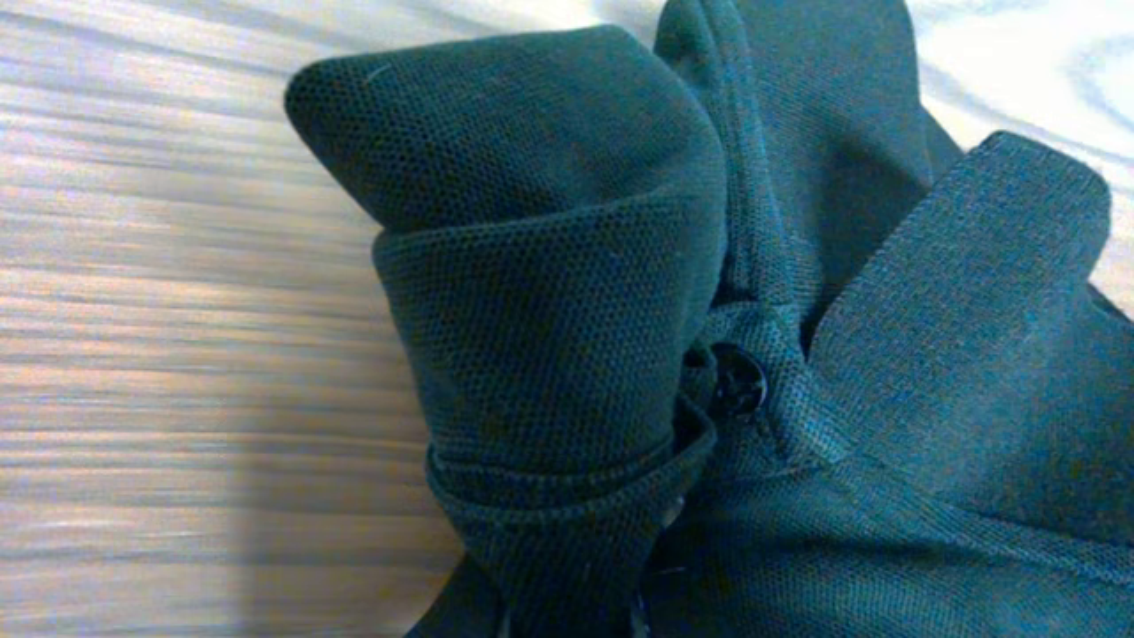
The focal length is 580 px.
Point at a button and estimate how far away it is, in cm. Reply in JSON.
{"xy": [741, 381], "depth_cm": 10.3}
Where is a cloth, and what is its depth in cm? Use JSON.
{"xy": [644, 204], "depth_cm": 6.9}
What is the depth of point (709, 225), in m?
0.08
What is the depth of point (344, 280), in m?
0.14
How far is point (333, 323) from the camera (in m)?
0.13
